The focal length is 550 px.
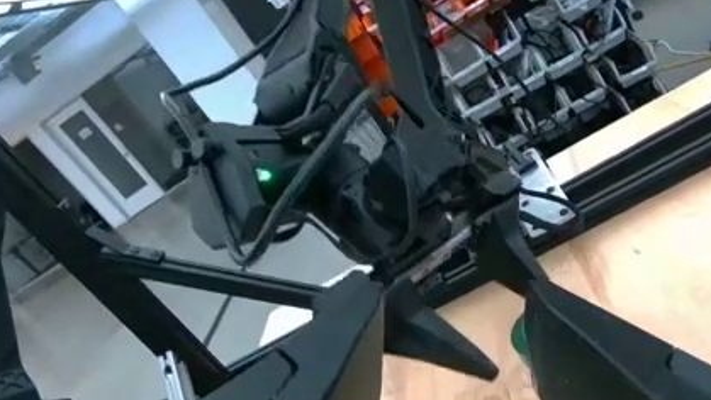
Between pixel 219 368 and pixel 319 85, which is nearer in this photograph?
pixel 319 85

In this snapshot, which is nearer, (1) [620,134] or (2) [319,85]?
(2) [319,85]

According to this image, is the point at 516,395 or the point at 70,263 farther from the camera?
the point at 70,263

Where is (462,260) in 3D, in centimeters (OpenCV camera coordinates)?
(11.3, 6.3, 56.9)

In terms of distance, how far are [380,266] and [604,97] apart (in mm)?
1982

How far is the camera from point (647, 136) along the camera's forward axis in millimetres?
545

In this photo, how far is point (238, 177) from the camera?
1.068ft

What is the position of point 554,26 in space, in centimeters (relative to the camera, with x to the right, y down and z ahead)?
(75.1, -65.7, 202.1)

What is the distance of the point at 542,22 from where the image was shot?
2.014m

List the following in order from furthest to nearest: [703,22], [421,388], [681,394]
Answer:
[703,22], [421,388], [681,394]

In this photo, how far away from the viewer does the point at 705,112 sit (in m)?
0.521

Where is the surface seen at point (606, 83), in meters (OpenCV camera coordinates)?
(0.961, -0.445, 2.028)

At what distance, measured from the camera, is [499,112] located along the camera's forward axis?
2130mm

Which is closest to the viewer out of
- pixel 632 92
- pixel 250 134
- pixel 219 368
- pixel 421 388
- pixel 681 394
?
pixel 681 394

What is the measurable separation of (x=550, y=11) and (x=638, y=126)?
1.562 m

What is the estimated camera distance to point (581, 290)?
1.498ft

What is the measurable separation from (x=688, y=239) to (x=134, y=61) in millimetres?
4947

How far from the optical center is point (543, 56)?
204.4 centimetres

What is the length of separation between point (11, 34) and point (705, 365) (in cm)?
520.1

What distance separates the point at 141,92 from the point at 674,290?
4.966 metres

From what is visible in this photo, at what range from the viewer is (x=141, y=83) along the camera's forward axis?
15.731 ft

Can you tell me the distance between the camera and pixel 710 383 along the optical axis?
0.061 m

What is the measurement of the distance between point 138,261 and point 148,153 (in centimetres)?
466.0
